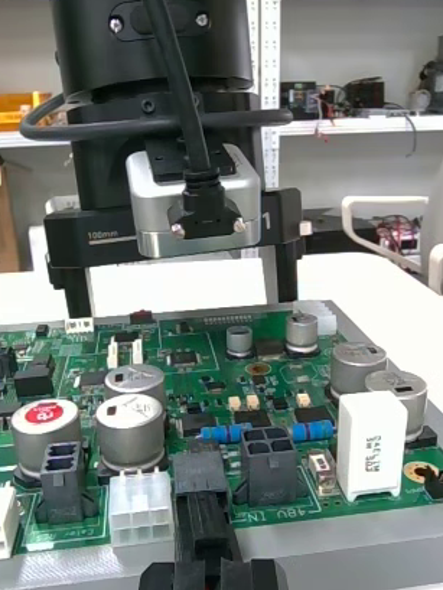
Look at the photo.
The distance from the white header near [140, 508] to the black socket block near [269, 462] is 35mm.
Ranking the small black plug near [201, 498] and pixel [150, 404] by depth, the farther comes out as pixel [150, 404].
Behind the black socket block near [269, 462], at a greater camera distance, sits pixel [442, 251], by 956mm.
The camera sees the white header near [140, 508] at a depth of 135mm.
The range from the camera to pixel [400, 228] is 2858mm.
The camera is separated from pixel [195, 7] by 251mm.
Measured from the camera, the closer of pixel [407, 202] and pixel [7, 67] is pixel [407, 202].
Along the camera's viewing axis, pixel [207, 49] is 257mm out.
